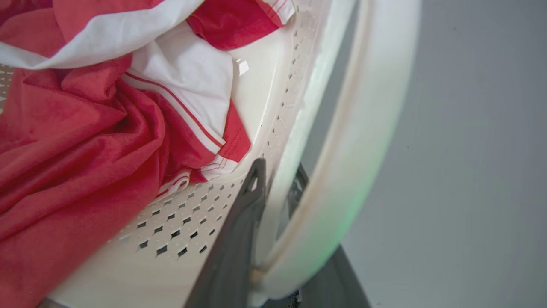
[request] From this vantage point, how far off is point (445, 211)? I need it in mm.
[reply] Around 335 mm.
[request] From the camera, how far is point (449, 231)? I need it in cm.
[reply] Point (449, 231) sits about 33.8 cm away.
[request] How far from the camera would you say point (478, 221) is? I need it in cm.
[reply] 34.3 cm or so.
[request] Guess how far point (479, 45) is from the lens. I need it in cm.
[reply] Approximately 35.4 cm.
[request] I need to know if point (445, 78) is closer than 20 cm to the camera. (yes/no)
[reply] No
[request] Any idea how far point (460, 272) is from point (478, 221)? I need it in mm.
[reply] Straight line: 92 mm.
